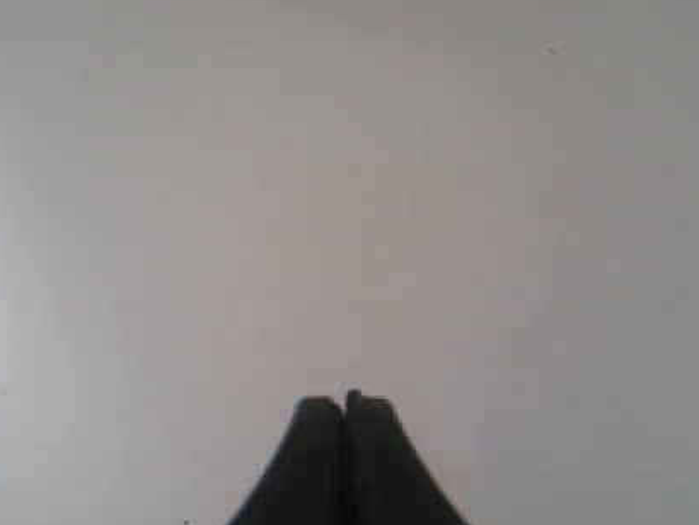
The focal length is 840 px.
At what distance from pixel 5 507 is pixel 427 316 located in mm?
146

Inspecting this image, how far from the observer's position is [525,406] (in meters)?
0.267

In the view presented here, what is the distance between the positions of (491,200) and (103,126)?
18.3 cm

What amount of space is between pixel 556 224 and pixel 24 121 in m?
0.248

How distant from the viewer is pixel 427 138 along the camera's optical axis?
0.367 metres

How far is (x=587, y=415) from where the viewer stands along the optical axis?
0.864ft

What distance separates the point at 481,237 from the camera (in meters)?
0.322

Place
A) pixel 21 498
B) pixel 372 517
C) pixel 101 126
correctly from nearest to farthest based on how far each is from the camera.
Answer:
pixel 372 517
pixel 21 498
pixel 101 126

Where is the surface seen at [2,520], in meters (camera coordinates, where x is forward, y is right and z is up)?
(0.248, -0.102, -0.076)

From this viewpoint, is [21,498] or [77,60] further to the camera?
[77,60]

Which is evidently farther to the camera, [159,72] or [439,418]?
[159,72]

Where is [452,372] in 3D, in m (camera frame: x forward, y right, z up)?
(0.277, 0.034, -0.036)

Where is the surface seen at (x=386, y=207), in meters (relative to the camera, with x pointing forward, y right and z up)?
(0.337, 0.015, 0.022)

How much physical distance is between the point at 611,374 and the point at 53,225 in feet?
0.723

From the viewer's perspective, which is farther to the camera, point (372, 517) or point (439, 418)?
point (439, 418)

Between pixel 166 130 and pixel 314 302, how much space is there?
0.428 feet

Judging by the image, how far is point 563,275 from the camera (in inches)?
12.04

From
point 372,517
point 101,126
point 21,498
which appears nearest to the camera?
point 372,517

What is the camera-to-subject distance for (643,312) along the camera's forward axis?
0.291 metres

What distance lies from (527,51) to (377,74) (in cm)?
7.4

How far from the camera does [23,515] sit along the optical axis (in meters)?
0.249

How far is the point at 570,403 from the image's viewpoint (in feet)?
0.875

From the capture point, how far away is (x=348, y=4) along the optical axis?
0.453 metres
